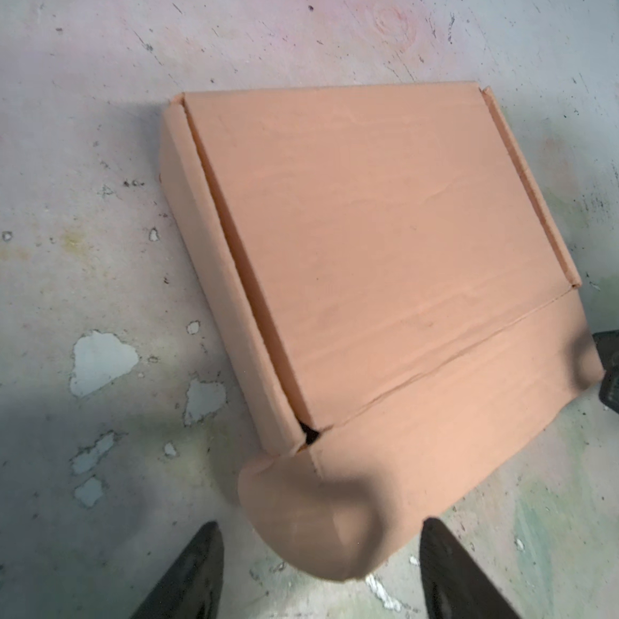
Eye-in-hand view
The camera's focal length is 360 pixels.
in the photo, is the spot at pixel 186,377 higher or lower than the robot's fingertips higher
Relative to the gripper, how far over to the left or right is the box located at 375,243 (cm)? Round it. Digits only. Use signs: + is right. 2
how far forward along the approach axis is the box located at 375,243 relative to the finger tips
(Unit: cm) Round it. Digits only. 6
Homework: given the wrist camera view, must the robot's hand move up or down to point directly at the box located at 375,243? up
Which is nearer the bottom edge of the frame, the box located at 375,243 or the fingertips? the fingertips
